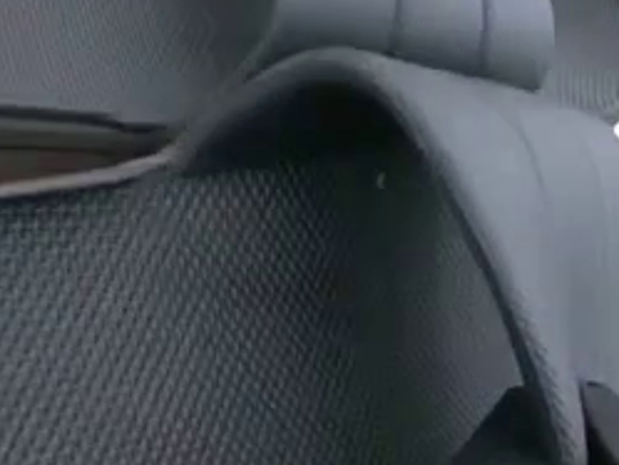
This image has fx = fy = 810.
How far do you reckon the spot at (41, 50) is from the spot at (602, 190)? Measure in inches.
3.8 inches
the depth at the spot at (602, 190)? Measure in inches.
5.1 inches
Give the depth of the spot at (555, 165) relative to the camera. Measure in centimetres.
11.8 centimetres
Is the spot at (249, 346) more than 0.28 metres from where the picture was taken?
no
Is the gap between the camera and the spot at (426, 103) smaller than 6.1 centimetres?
no
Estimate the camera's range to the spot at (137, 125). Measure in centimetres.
14.8 centimetres
